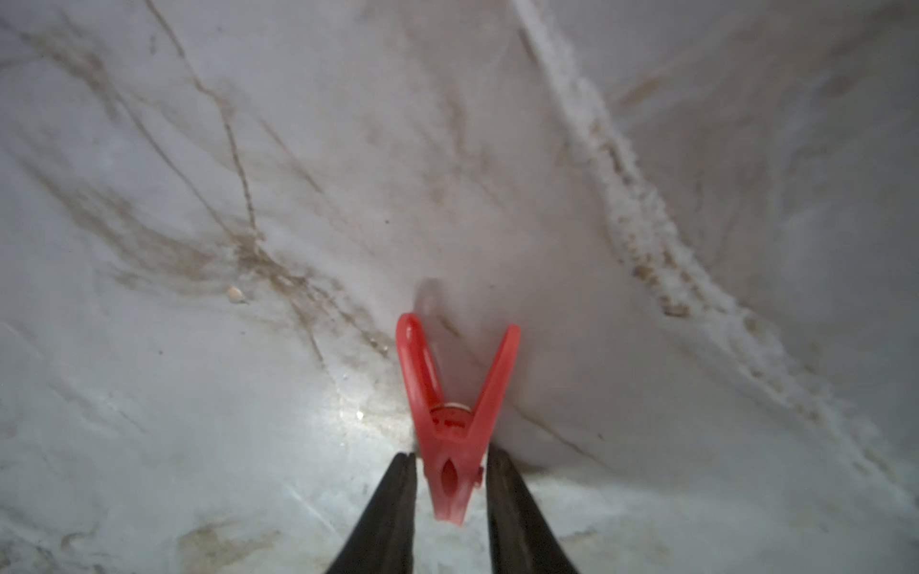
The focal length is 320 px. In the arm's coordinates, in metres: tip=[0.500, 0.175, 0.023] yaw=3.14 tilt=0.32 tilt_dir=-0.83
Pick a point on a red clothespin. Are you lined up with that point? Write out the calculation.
Red clothespin: pixel (448, 431)
Spot straight below the gripper: (455, 469)
Gap right in the image ≈ 0.000 m
Gap up in the image ≈ 0.019 m
Image right, in the arm's axes = (cos(yaw), sin(yaw)) = (cos(3.14), sin(3.14)) = (-1.000, 0.002)
Image up, in the arm's axes = (-sin(yaw), cos(yaw)) = (-0.002, -1.000)
Move = gap right × image right + gap up × image up = 0.000 × (-1.000, 0.002) + 0.019 × (-0.002, -1.000) = (0.000, -0.019) m
New position = tip + move = (0.500, 0.175) + (0.000, -0.019) = (0.500, 0.156) m
Distance to move = √(0.000² + (-0.019)²) = 0.019 m
Lined up (within 0.02 m)? 0.019 < 0.02, so yes
